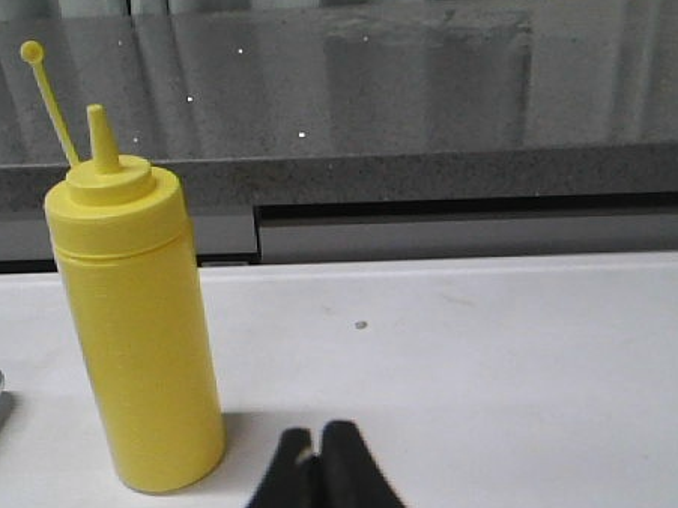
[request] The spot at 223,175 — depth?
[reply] 561 mm.
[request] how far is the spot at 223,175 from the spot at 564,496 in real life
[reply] 328 mm.
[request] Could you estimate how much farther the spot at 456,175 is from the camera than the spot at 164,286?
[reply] 223 mm.
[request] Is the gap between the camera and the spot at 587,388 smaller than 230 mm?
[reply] No.
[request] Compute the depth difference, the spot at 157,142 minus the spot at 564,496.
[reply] 216 mm.
